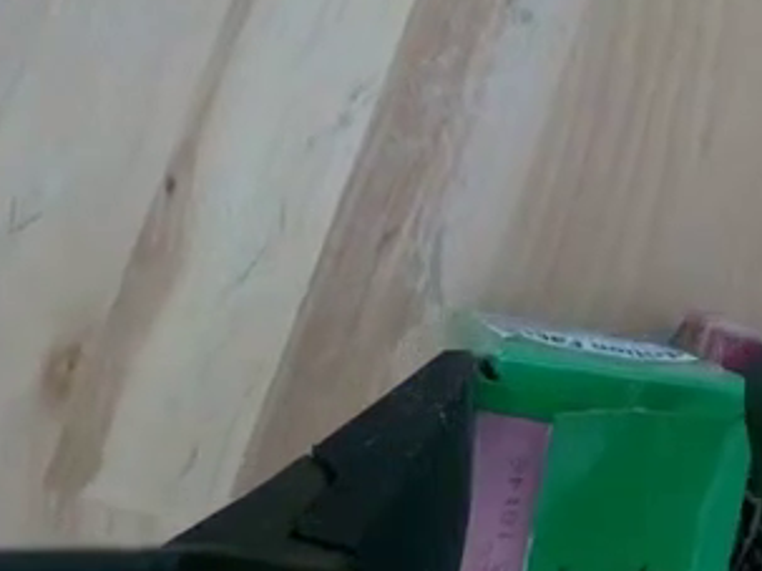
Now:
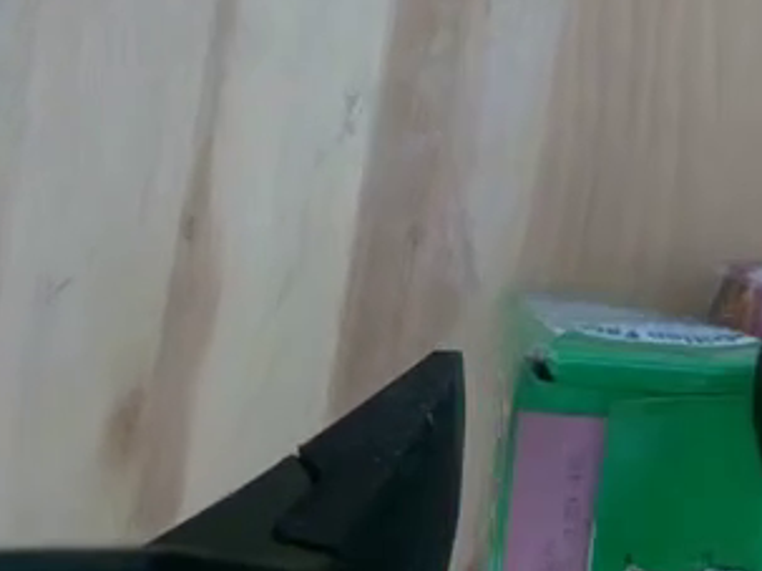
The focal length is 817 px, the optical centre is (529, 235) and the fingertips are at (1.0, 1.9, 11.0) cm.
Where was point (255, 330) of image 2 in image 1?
[212, 301]
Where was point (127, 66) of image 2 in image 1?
[142, 23]
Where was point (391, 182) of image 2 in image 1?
[375, 180]
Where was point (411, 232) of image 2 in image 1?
[384, 232]
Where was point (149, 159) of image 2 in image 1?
[143, 116]
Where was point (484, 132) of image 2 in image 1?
[473, 149]
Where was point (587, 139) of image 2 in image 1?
[571, 175]
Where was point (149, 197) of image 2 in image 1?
[135, 153]
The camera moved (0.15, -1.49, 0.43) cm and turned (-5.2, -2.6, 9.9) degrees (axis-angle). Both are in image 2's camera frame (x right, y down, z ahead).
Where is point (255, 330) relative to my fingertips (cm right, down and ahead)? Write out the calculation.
In image 1: (212, 301)
Lens distortion: small
Without the rotation = (212, 301) rotated by (5.2, 2.6, -9.9) degrees = (265, 276)
Shift in y = 276 - 330 = -54 px
Pixels from centre = 276 - 235 = 41 px
Depth = (focal length × move down - pixels from centre × move ahead) / shift = (817 × (-1.49) - 41 × 0.43) / (-54) = (-1217.33 - 17.63) / (-54) = -1234.96 / (-54) = 22.9 cm
Right of the camera = (x - centre x) × depth / focal length = (255 - 529) × 22.9 / 817 = -7.7 cm
Down from the camera = (y - centre y) × depth / focal length = (330 - 235) × 22.9 / 817 = 2.7 cm
Offset = (right, down, depth) - fingertips = (-7.7, 2.7, 22.9) - (1.0, 1.9, 11.0) = (-8.7, 0.8, 11.9) cm
Is that point where the fingertips would close? no
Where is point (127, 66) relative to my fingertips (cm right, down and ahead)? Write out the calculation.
In image 1: (142, 23)
Lens distortion: small
Without the rotation = (142, 23) rotated by (5.2, 2.6, -9.9) degrees = (141, 15)
Shift in y = 15 - 66 = -51 px
Pixels from centre = 15 - 235 = -220 px
Depth = (focal length × move down - pixels from centre × move ahead) / shift = (817 × (-1.49) - (-220) × 0.43) / (-51) = (-1217.33 - (-94.6)) / (-51) = -1122.73 / (-51) = 22.0 cm
Right of the camera = (x - centre x) × depth / focal length = (127 - 529) × 22.0 / 817 = -10.8 cm
Down from the camera = (y - centre y) × depth / focal length = (66 - 235) × 22.0 / 817 = -4.6 cm
Offset = (right, down, depth) - fingertips = (-10.8, -4.6, 22.0) - (1.0, 1.9, 11.0) = (-11.8, -6.5, 11.0) cm
Is that point where the fingertips would close? no
